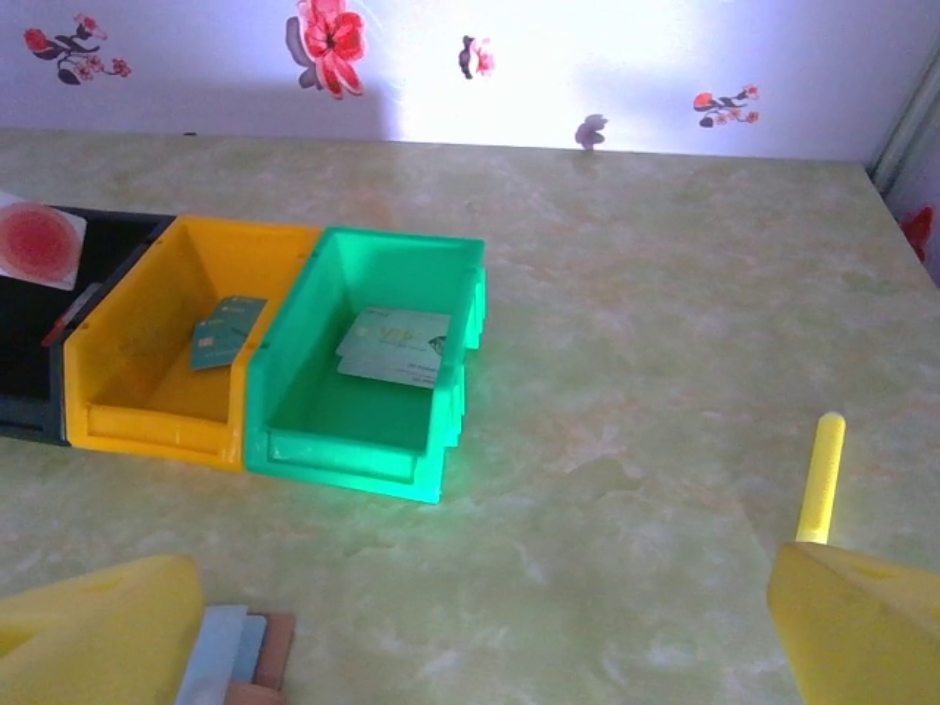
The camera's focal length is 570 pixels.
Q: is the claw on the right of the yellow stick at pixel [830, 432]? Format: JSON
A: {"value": false}
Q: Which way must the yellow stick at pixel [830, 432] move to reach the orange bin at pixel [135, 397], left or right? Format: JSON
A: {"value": "left"}
